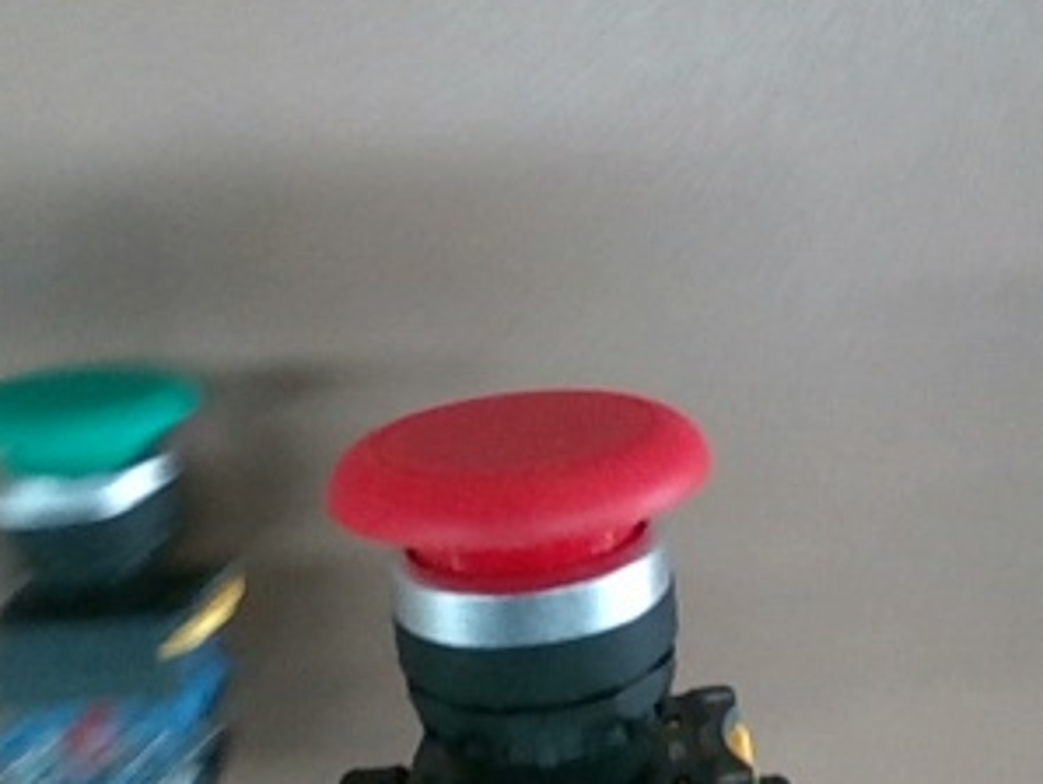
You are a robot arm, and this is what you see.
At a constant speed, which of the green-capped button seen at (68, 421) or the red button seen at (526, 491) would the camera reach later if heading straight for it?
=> The green-capped button
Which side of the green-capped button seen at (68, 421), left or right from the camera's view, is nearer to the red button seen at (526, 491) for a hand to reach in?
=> Right
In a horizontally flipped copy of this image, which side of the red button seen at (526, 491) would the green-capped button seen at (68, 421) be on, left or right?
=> Right
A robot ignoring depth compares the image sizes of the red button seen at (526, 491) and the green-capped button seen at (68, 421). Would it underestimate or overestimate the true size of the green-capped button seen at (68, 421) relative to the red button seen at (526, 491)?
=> Underestimate
